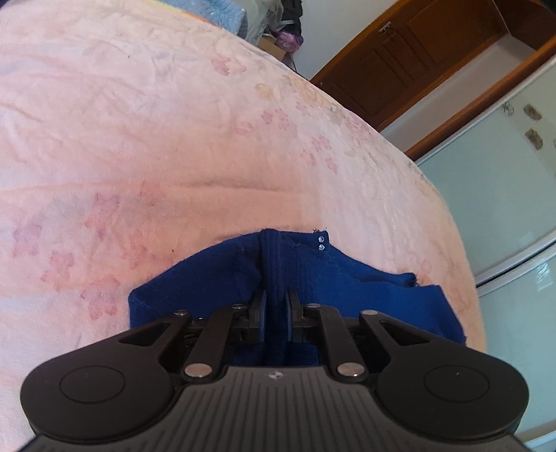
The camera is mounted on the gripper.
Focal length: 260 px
* **real distance the pink flowered blanket located at column 173, row 139 to the spot at pixel column 380, row 158:** 39.3 cm.
* **the spot at pixel column 80, row 95 distance from viewpoint:** 13.2 cm.
* **the wooden door located at column 399, row 66 camera range:** 165.6 cm.
* **lens-to-spot at pixel column 197, row 377 distance:** 5.7 cm.
* **camera range to the pink flowered blanket located at column 173, row 139:** 17.4 cm.
